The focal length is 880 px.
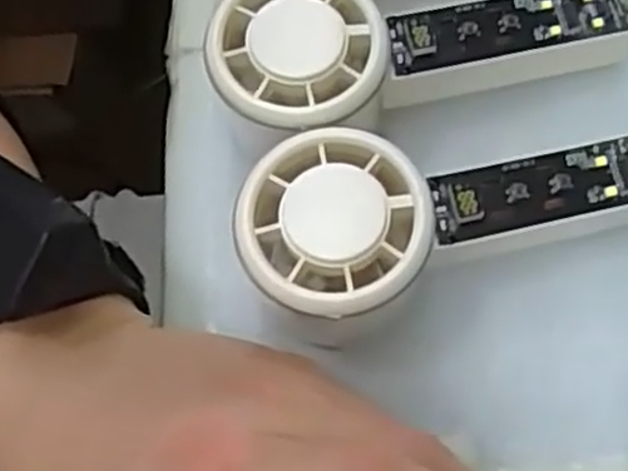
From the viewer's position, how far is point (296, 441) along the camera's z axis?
0.23 metres

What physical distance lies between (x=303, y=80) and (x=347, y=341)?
0.09m

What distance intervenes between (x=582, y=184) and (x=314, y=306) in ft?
0.31

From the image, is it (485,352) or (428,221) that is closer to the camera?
(428,221)

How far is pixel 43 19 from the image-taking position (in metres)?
0.76

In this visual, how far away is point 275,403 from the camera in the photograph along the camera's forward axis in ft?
0.79

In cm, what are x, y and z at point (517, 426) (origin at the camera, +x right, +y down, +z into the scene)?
(6.8, 6.3, 28.8)

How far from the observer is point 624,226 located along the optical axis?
29.6 centimetres

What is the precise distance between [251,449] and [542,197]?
0.12m

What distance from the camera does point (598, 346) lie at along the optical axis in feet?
0.96

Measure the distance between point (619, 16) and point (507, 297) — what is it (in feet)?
0.35

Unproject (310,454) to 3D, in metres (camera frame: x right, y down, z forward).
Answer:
(0.001, 0.054, 0.228)

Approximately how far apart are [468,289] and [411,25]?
9.2 cm

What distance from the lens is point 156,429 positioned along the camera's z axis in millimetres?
244

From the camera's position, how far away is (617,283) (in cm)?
29.5

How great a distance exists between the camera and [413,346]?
0.30 metres

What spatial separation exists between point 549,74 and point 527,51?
0.080ft

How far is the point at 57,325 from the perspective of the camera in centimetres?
28.6

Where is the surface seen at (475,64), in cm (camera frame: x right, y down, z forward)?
(5.6, -5.9, 29.4)
